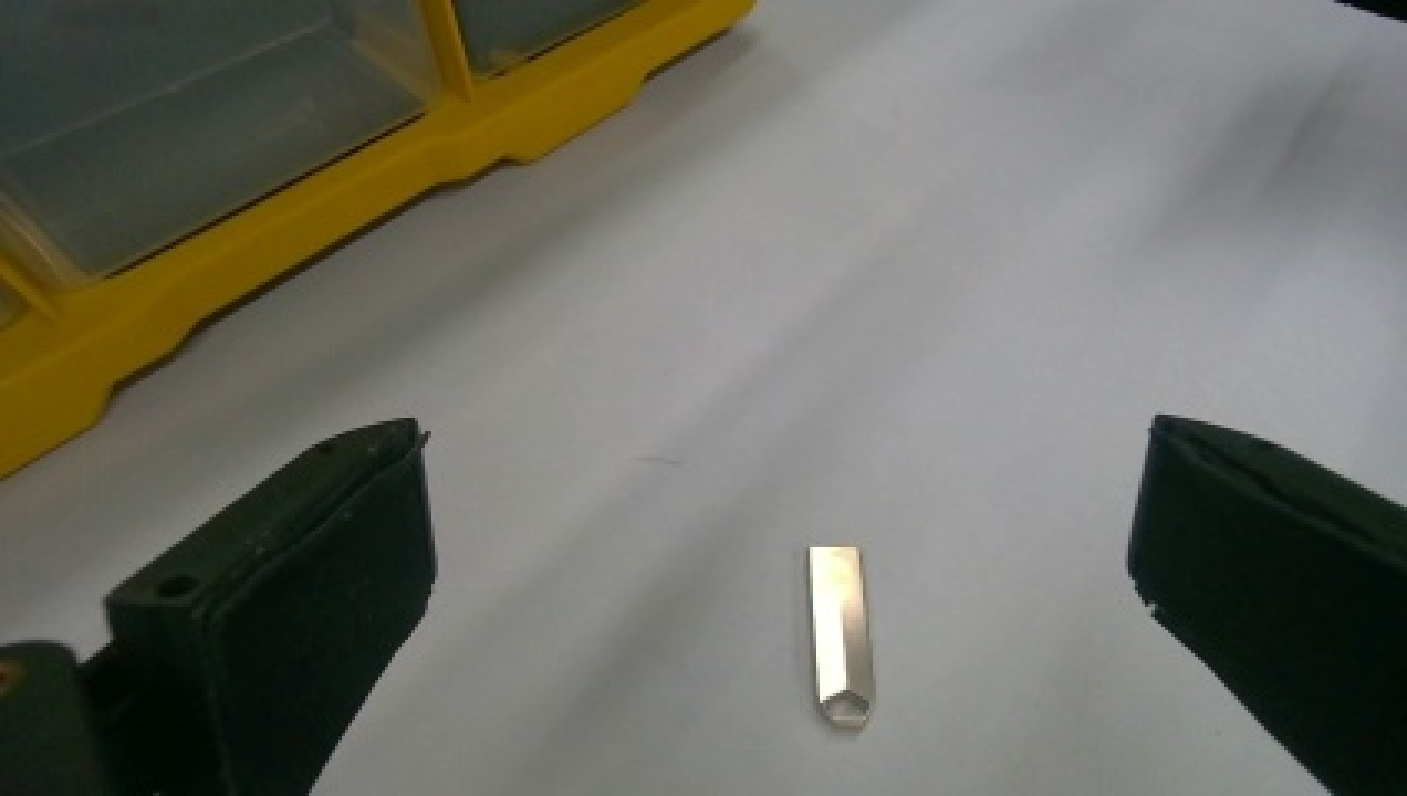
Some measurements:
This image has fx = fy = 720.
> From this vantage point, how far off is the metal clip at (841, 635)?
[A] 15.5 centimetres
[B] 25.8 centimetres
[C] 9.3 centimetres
A
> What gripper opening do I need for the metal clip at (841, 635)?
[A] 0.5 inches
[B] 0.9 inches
A
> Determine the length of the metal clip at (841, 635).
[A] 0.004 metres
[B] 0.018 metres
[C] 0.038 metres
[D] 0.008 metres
C
